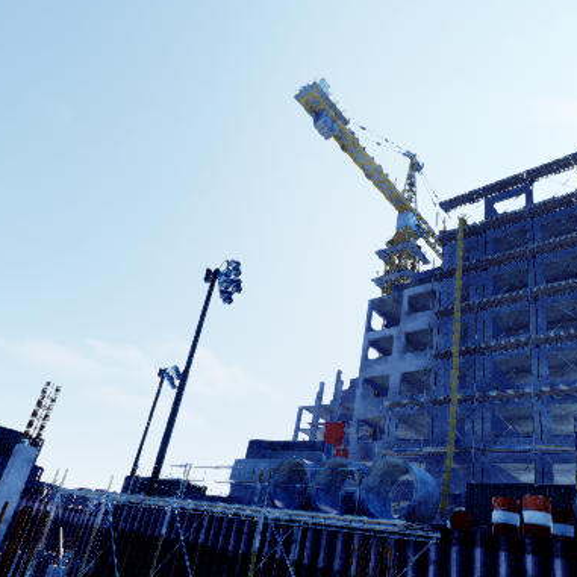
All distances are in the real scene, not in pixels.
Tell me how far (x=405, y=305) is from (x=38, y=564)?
132ft

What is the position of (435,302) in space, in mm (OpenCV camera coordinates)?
(13367, 1422, 43748)

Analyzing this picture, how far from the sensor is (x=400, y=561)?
34.2ft

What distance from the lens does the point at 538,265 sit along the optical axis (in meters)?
38.7

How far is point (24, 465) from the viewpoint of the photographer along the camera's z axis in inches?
656

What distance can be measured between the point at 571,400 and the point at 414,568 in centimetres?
2718

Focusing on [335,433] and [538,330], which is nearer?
[538,330]

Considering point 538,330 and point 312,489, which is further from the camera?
point 538,330

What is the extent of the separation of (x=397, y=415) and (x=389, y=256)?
30994 mm

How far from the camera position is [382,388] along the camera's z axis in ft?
156

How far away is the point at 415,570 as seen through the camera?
10038 mm

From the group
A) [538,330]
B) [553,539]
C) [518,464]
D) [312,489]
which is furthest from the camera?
[538,330]

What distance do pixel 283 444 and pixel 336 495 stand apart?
613cm

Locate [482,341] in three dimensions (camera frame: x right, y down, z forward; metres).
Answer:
(15.66, 4.41, 38.51)

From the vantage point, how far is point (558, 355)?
32.2 meters

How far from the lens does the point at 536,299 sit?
37.0 m

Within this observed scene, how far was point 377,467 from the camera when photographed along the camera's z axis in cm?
1263

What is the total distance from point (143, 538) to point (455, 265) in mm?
36047

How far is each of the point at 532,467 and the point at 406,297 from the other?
18.5 m

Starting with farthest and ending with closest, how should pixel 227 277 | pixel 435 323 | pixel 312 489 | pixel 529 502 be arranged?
pixel 435 323 > pixel 227 277 > pixel 312 489 > pixel 529 502

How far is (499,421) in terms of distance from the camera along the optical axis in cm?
3673

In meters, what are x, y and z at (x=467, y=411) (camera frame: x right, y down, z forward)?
(13.77, 9.54, 36.24)

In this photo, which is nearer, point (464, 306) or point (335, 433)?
point (464, 306)
